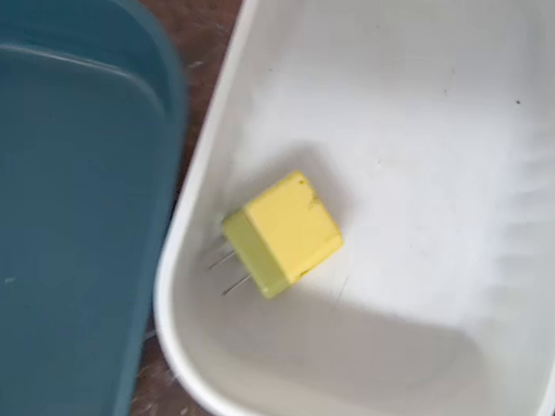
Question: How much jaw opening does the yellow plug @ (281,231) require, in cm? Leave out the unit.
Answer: 4

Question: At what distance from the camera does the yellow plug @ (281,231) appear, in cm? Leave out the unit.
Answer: 25

